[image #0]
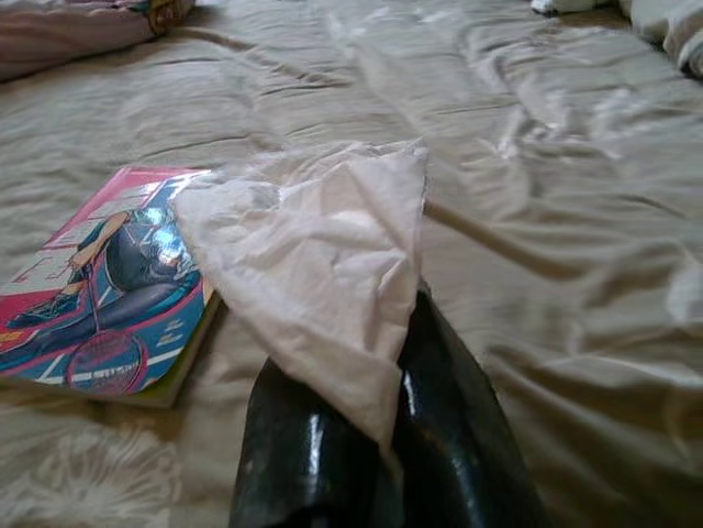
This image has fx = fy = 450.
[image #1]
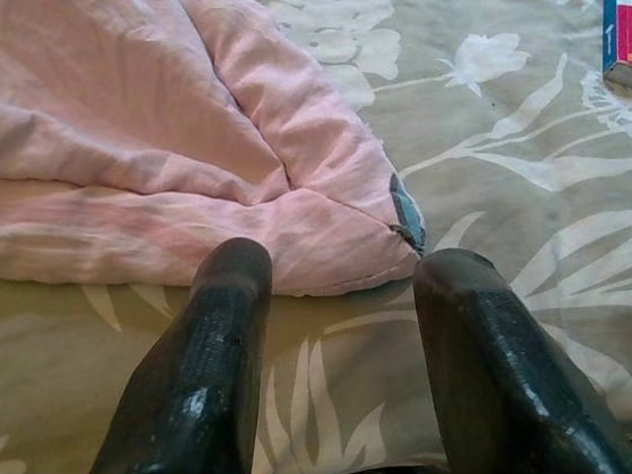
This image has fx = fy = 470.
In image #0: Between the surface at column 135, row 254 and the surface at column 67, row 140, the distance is 9.2 inches.
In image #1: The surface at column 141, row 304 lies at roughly 7.8 inches from the camera.
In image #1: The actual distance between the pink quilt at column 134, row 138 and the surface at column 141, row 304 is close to 3.0 inches.
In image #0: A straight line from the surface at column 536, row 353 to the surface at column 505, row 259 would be 3.1 inches long.
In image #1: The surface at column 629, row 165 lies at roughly 9.4 inches from the camera.
